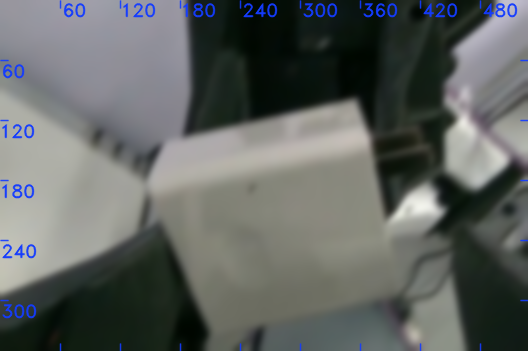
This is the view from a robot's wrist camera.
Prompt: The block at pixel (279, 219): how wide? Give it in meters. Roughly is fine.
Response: Approx. 0.05 meters.

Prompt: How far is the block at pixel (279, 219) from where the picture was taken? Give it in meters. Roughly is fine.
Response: Approx. 0.13 meters.

